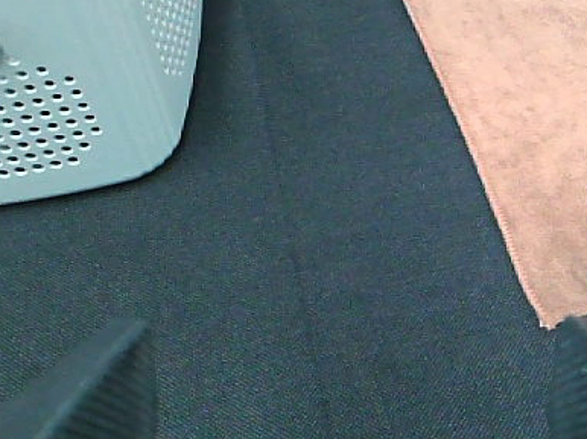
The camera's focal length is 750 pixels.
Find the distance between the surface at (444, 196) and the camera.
Looks like 0.45m.
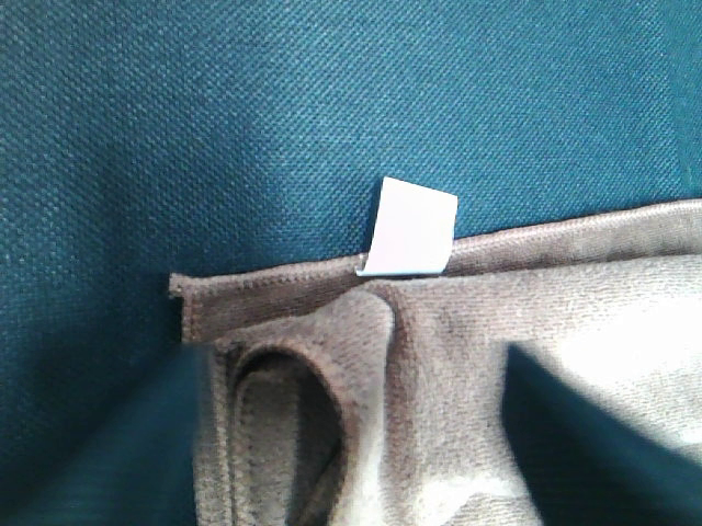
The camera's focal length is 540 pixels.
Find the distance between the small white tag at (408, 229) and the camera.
Looks like 0.18m.
